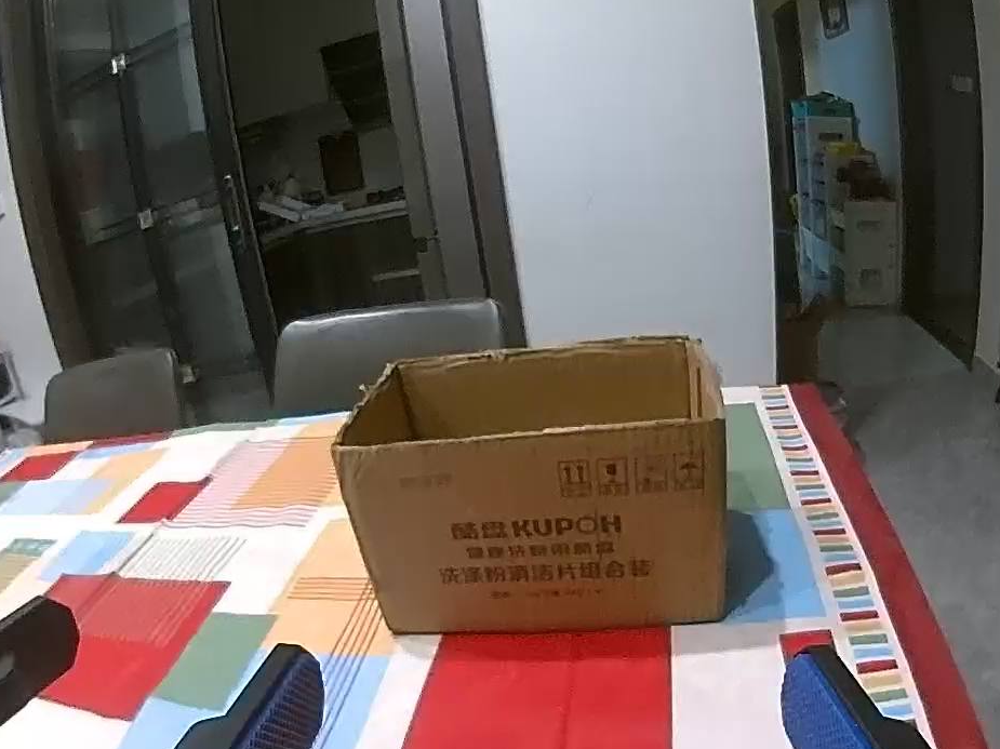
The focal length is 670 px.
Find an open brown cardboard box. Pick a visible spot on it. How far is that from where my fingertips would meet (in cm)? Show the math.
Where the fingertips would meet: pixel (557, 646), depth ≈ 12.9 cm
Open brown cardboard box: pixel (543, 502), depth ≈ 39.0 cm
Ahead = object depth - fingertip depth = 39.0 - 12.9 = 26.1 cm
Right of the fingertips ≈ -0.6 cm
Down from the fingertips ≈ -1.3 cm
Total distance = sqrt(ahead^2 + right^2 + down^2) = sqrt(26.1^2 + (-0.6)^2 + (-1.3)^2) = 26.1 cm
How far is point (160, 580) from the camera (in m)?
0.55
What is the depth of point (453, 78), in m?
1.36
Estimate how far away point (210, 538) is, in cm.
61.6
